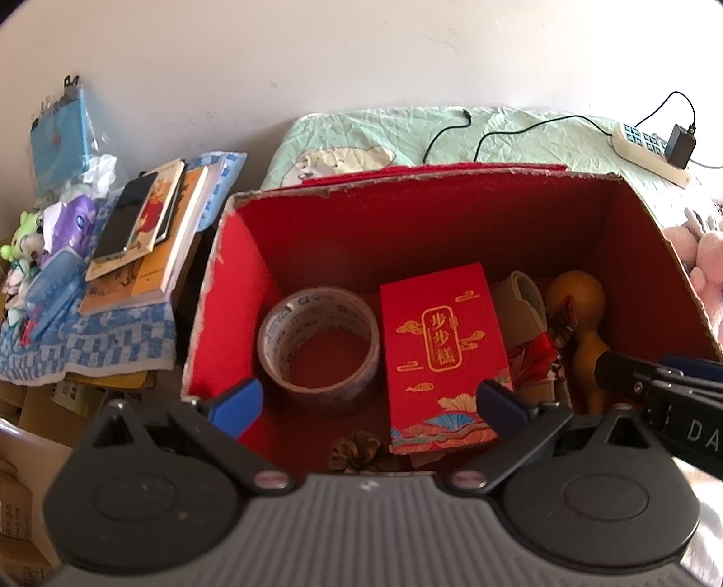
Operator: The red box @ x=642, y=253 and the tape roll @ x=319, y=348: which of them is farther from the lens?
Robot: tape roll
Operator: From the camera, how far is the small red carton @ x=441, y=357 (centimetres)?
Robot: 22
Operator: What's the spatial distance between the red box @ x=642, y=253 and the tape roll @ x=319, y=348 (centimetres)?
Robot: 27
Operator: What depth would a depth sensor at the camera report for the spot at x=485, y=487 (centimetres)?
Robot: 6
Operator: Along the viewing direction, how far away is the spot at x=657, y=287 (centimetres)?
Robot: 17
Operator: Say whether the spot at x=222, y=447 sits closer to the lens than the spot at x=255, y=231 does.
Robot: yes
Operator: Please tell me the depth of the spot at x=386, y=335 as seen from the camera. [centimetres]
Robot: 23
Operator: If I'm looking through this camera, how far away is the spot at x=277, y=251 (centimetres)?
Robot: 25
